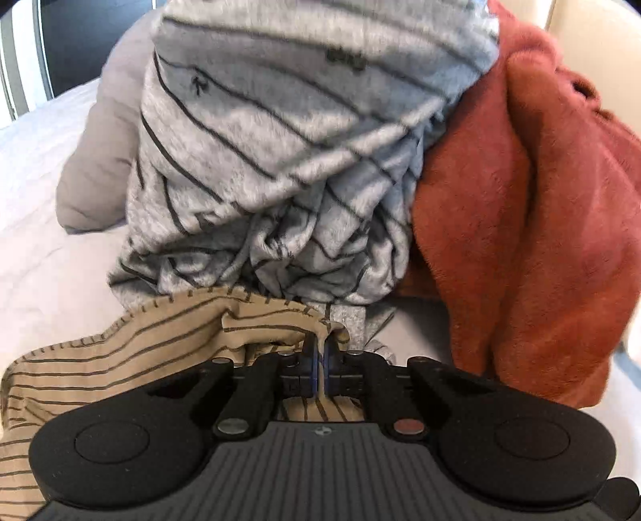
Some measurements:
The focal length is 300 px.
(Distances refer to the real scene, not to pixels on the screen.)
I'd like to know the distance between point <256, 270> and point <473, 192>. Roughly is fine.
0.13m.
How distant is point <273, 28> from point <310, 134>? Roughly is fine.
0.06m.
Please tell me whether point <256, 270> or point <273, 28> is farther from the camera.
Point <256, 270>.
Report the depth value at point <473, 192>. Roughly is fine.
0.15m.
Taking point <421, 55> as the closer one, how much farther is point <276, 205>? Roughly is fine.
0.04m.
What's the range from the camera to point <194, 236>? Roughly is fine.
0.14m.
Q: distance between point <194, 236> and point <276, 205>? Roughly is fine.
0.04m.
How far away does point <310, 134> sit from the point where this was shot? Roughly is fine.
0.13m.
